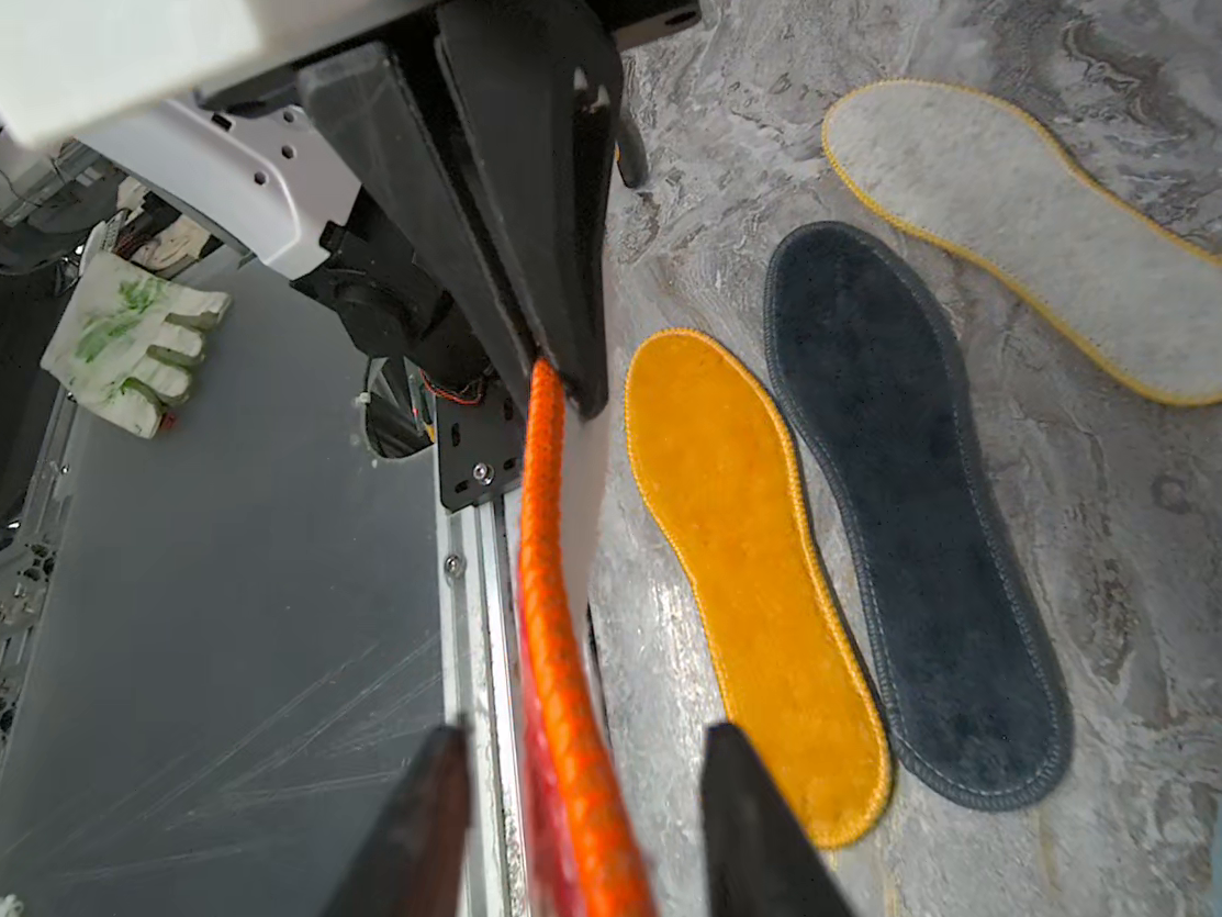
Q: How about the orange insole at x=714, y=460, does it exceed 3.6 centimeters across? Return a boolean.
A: true
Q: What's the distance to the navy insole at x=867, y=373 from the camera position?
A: about 35.0 centimeters
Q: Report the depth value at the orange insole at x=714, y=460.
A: about 36.9 centimeters
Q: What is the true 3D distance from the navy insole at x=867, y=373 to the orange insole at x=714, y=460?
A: about 8.3 centimeters
